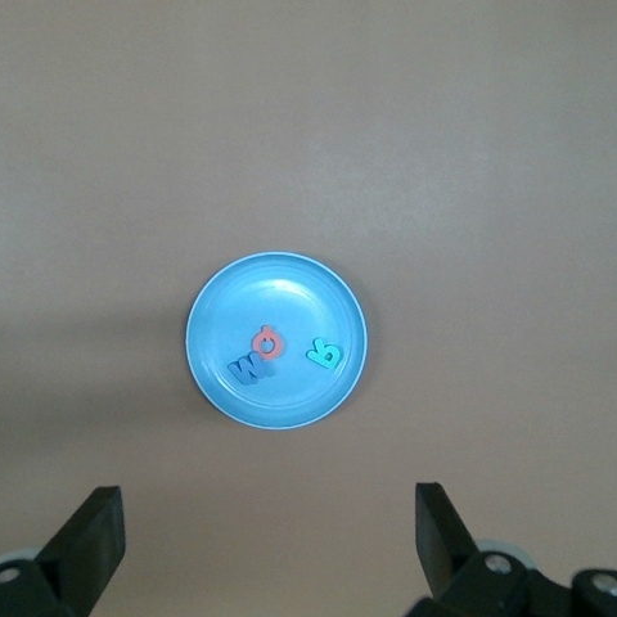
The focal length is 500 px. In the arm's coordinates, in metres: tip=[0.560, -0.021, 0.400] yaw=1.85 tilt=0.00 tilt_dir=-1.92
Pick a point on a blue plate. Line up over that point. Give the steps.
Blue plate: pixel (277, 327)
Spot straight below the gripper: (291, 323)
Gap right in the image ≈ -0.016 m
Gap up in the image ≈ -0.003 m
Image right, in the arm's axes = (cos(yaw), sin(yaw)) = (cos(1.85), sin(1.85)) = (-0.276, 0.961)
Image up, in the arm's axes = (-sin(yaw), cos(yaw)) = (-0.961, -0.276)
Move = gap right × image right + gap up × image up = -0.016 × (-0.276, 0.961) + (-0.003) × (-0.961, -0.276) = (0.007, -0.015) m
New position = tip + move = (0.560, -0.021) + (0.007, -0.015) = (0.567, -0.036) m
Length of the move = √(0.007² + (-0.015)²) = 0.017 m
Lined up to begin with (within 0.02 m)? 0.017 < 0.02, so yes
